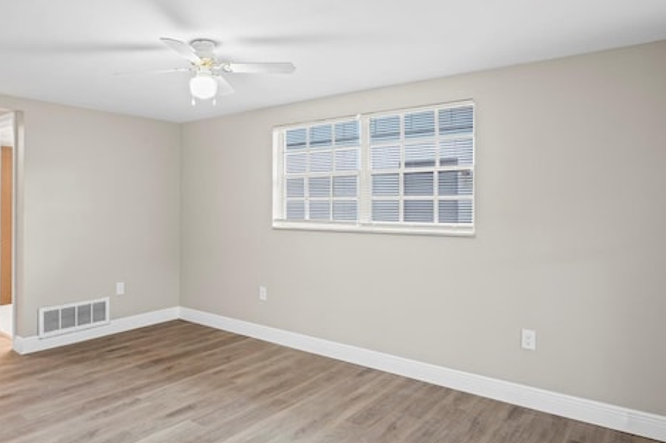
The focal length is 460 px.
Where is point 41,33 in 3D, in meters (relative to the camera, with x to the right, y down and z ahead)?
(-1.67, -1.08, 2.44)

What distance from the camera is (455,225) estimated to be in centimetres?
362

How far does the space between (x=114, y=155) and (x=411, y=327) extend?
3.44 metres

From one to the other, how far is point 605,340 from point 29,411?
3711 millimetres

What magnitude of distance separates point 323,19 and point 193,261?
3613 mm

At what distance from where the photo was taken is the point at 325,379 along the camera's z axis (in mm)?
3669

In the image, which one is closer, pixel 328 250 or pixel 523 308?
pixel 523 308

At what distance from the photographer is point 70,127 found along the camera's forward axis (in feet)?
14.0

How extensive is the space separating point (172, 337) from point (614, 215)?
12.9 feet

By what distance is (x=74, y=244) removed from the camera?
436 cm

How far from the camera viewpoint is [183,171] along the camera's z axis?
5.30 metres

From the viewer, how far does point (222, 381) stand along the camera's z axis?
139 inches

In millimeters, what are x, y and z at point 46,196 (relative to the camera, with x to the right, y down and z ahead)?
(-2727, -235, 4104)

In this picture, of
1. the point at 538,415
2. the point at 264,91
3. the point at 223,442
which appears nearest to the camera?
the point at 223,442

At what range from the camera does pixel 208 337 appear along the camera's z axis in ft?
15.3

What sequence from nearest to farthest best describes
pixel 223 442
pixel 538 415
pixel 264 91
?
pixel 223 442
pixel 538 415
pixel 264 91

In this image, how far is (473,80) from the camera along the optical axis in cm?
345

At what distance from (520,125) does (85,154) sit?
3.97 metres

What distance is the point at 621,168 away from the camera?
2.98 m

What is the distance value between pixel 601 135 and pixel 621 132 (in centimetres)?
10

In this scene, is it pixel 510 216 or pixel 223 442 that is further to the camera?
pixel 510 216

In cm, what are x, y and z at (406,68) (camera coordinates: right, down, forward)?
(53, -111, 332)

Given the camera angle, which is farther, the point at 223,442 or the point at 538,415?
the point at 538,415
